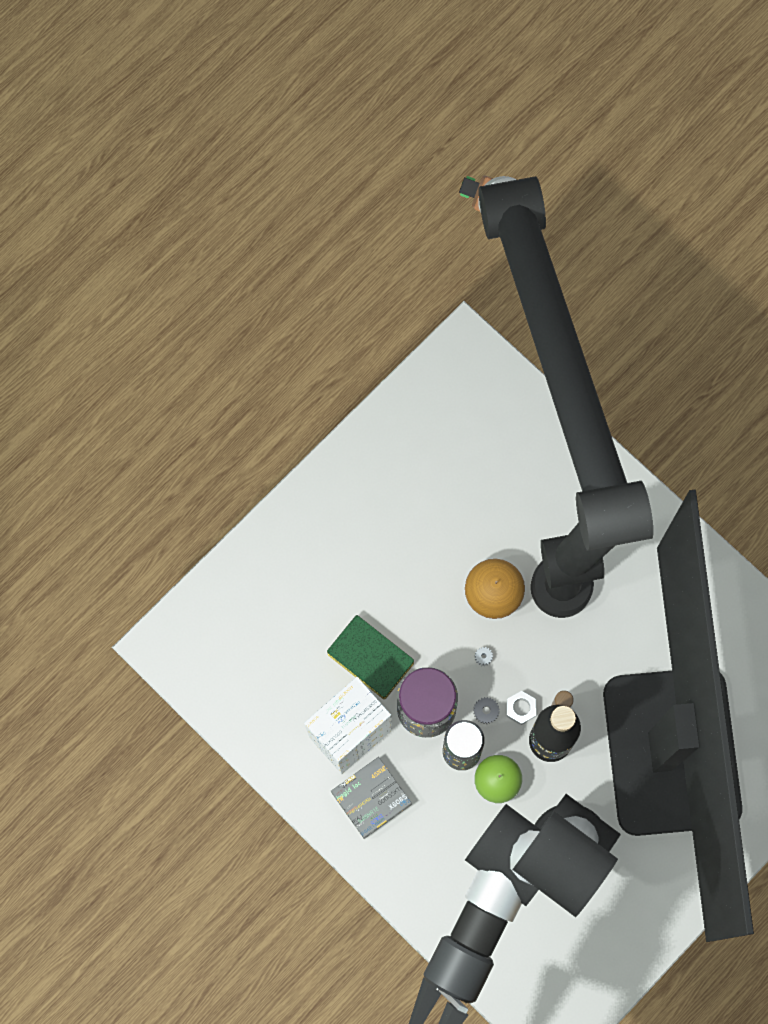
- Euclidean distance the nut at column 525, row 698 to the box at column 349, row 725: 0.9 feet
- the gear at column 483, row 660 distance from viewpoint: 9.2 feet
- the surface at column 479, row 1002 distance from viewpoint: 8.9 feet
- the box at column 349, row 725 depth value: 8.6 feet
